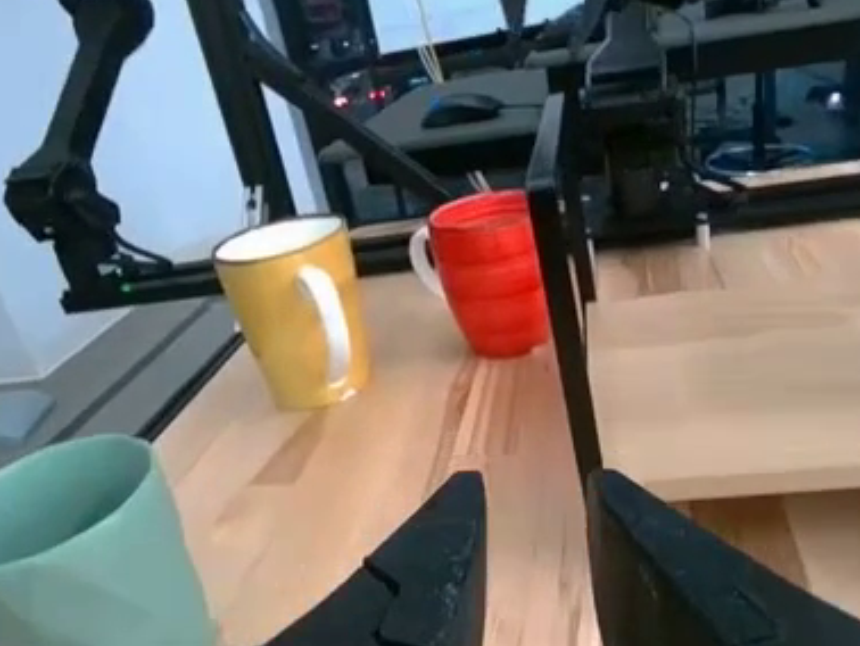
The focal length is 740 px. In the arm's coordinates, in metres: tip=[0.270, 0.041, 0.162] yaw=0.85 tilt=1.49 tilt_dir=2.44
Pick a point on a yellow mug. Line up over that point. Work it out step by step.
Yellow mug: pixel (283, 262)
Spot straight below the gripper: below the picture
Gap right in the picture ≈ -0.139 m
Gap up in the picture ≈ 0.358 m
Picture right, in the arm's axes = (cos(yaw), sin(yaw)) = (cos(0.85), sin(0.85)) = (0.660, 0.751)
Picture up, in the arm's axes = (-sin(yaw), cos(yaw)) = (-0.751, 0.660)
Move = gap right × picture right + gap up × picture up = -0.139 × (0.660, 0.751) + 0.358 × (-0.751, 0.660) = (-0.361, 0.132) m
New position = tip + move = (0.270, 0.041) + (-0.361, 0.132) = (-0.091, 0.173) m
Distance to move = √((-0.361)² + 0.132²) = 0.384 m
Lined up to begin with (within 0.02 m)? 0.384 ≥ 0.02, so no
